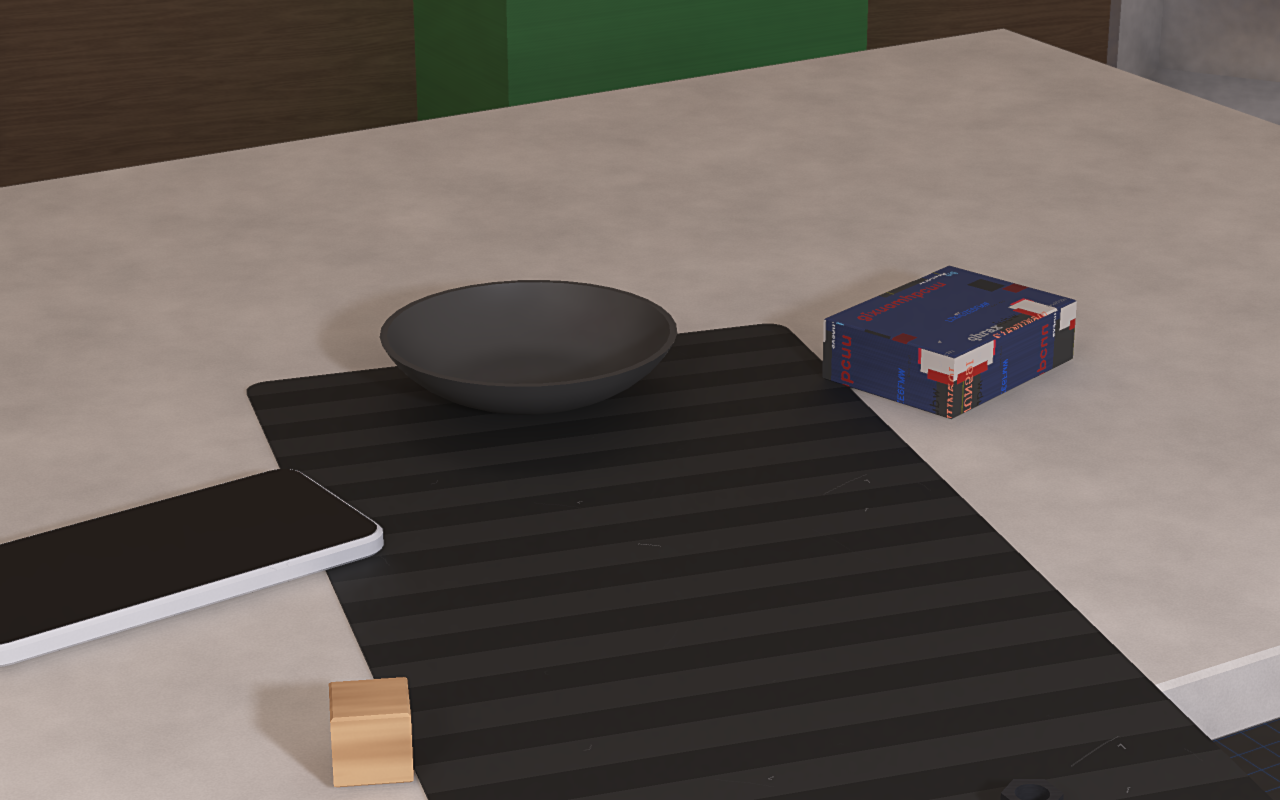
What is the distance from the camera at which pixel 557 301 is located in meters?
1.11

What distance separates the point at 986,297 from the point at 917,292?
0.097 feet

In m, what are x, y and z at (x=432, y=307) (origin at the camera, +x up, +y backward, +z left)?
(0.040, -1.094, 0.089)

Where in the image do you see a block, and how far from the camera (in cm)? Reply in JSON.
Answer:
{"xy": [371, 732], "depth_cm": 76.7}

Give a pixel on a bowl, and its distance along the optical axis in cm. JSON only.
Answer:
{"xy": [528, 344], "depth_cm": 110.0}

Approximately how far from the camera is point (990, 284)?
1.10 metres

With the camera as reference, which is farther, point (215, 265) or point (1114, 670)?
point (215, 265)

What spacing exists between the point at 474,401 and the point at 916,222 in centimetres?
33.8

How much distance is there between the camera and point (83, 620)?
0.86 m

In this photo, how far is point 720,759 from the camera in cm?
78.9

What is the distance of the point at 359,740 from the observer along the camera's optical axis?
2.520 ft

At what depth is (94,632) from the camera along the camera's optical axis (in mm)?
860

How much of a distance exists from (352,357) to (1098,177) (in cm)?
44.4

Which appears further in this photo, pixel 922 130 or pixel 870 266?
pixel 922 130

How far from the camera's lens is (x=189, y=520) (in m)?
0.93

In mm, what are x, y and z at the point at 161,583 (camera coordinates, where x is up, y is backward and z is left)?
(-64, -883, 166)

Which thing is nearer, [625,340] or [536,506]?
[536,506]

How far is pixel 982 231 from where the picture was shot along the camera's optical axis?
1258 millimetres
